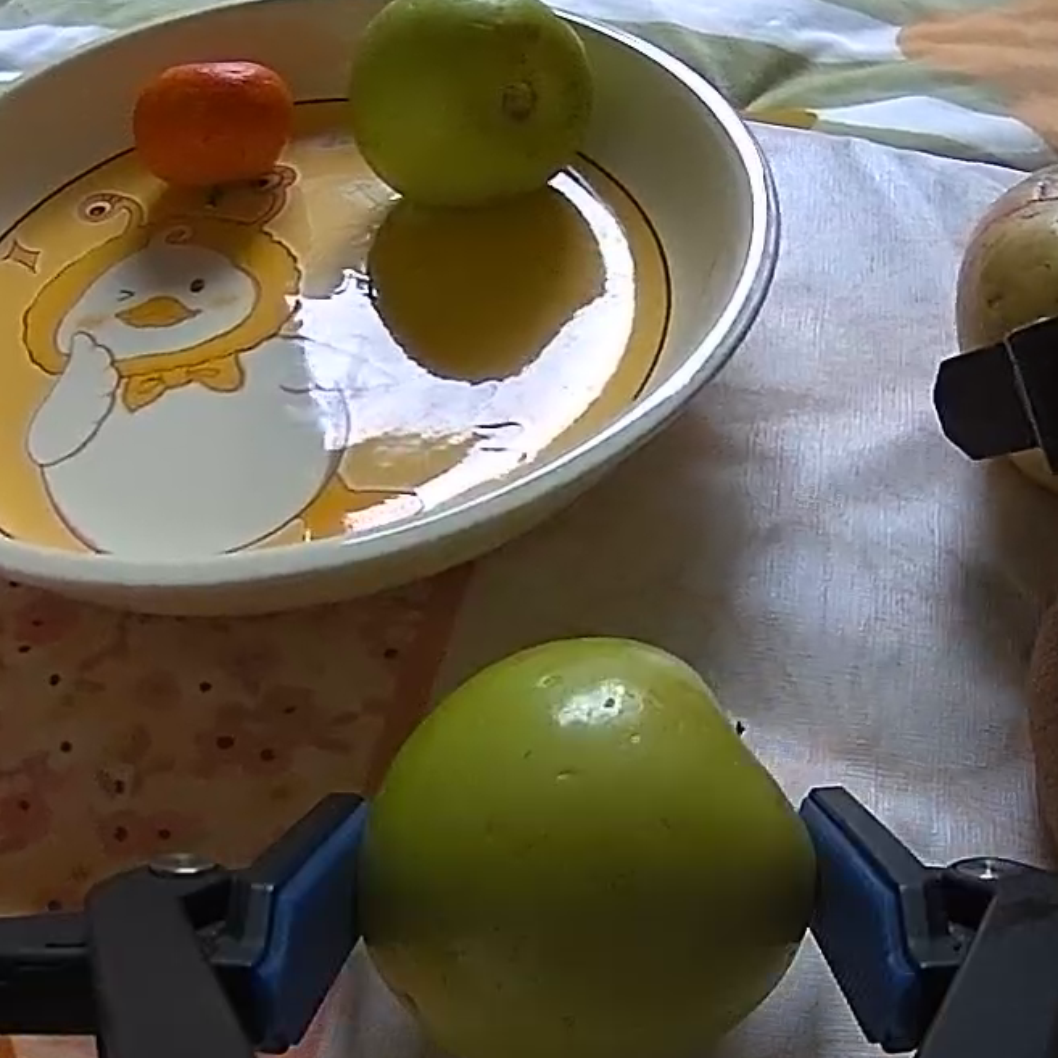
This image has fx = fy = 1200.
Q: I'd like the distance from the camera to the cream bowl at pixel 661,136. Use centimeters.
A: 26.4 cm
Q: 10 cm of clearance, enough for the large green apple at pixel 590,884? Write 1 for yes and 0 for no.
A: 1
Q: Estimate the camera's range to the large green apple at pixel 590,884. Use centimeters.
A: 12.0 cm
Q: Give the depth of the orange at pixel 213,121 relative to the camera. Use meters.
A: 0.259 m
